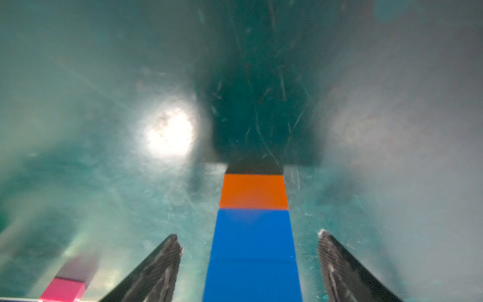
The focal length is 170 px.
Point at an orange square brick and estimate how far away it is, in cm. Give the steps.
Position in the image: (257, 192)
Opposite edges: (222, 191), (285, 192)
Size in pixels = sqrt((285 - 222)^2 + (192 - 191)^2) = 63 px
Actual size: about 3.0 cm
Distance from the camera = focal length * actual size / size in pixels = 170 * 3.0 / 63 = 8.1 cm
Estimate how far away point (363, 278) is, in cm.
6.5
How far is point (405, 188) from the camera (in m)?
0.095
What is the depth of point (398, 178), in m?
0.091
